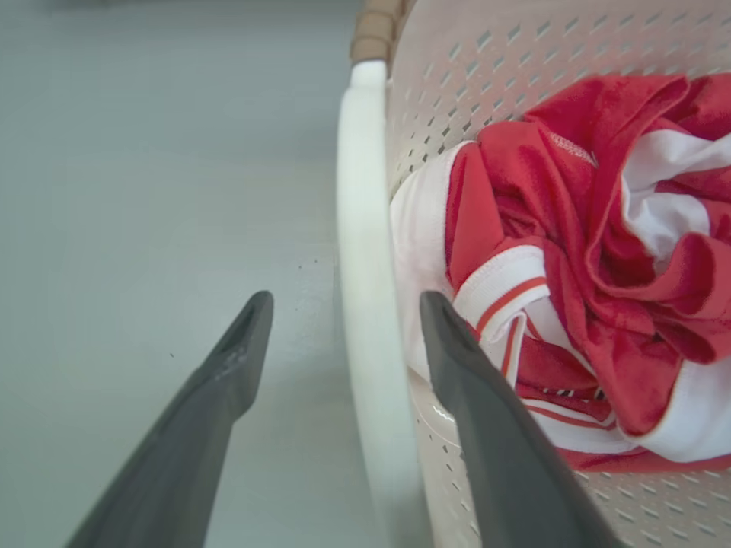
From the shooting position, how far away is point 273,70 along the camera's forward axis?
0.247m

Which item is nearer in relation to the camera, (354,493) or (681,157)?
(681,157)

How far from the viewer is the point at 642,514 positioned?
0.514 ft

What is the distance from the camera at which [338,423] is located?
22.8cm

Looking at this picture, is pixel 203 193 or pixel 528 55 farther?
pixel 203 193

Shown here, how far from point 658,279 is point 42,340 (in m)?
0.326

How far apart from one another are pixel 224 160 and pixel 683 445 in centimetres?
28.0

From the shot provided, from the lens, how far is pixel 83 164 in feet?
0.760

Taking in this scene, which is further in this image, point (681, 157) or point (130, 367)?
point (130, 367)

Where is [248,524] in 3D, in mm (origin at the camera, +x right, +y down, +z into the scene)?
(-71, 154, 215)

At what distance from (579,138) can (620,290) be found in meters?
0.075

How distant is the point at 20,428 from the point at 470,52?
32.4 centimetres

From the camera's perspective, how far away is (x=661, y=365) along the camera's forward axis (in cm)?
16.2

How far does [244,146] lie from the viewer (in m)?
0.242

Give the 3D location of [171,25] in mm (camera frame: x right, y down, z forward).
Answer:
(-128, -165, 240)

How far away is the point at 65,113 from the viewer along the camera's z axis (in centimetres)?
23.3

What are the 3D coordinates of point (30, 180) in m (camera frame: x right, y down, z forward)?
(-0.219, -0.062, 0.227)

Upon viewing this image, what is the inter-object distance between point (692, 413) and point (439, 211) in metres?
0.134

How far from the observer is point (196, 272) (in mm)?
232

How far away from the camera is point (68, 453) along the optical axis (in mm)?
212

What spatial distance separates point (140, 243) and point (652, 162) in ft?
0.911
